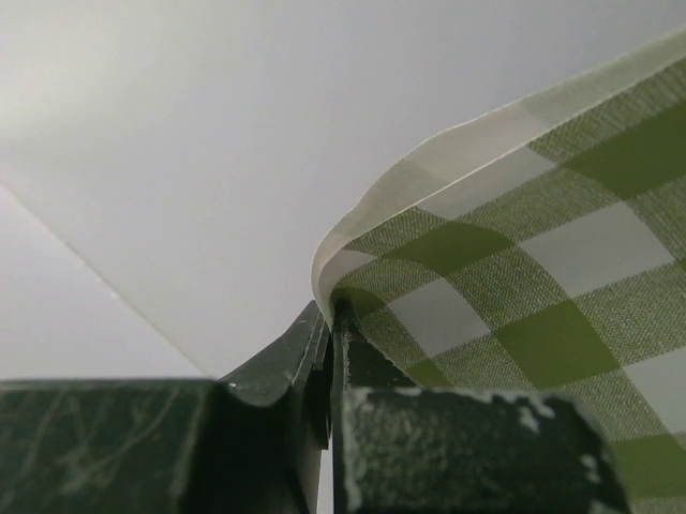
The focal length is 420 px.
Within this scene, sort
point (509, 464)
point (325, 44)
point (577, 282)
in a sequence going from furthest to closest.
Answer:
1. point (325, 44)
2. point (577, 282)
3. point (509, 464)

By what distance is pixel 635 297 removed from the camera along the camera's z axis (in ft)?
0.406

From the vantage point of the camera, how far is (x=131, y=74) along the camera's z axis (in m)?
0.332

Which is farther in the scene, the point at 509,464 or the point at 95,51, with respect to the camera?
the point at 95,51

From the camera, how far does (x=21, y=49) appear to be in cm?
35.3

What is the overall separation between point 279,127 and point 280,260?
11.7 cm

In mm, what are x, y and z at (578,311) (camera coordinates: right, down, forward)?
(73, 15, 129)

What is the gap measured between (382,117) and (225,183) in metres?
0.148

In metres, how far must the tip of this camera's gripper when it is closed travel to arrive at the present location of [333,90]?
0.193

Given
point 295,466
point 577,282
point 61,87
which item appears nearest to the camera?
point 295,466

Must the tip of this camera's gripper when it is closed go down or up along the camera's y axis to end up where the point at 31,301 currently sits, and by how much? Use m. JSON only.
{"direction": "down", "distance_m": 0.024}

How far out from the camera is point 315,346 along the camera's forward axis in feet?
0.324

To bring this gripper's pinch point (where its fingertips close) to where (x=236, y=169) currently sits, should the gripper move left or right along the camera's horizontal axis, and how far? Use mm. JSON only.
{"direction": "left", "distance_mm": 84}

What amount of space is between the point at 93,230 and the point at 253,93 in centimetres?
25.3

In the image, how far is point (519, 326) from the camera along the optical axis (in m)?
0.136

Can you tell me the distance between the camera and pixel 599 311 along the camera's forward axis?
0.418ft

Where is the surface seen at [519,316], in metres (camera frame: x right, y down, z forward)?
(0.056, 0.017, 0.135)

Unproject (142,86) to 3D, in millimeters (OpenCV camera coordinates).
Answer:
(-161, -141, 334)

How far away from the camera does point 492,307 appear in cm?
13.7

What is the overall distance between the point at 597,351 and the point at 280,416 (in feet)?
0.392

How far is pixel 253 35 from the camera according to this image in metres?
0.286

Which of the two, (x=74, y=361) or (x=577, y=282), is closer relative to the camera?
(x=577, y=282)

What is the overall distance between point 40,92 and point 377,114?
1.010ft

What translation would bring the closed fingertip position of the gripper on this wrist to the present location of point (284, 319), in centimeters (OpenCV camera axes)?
(-5.3, 3.9, 25.8)

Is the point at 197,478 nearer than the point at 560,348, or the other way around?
the point at 197,478

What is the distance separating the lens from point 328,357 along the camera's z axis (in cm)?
9.7

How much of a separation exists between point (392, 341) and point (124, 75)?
1.056 ft
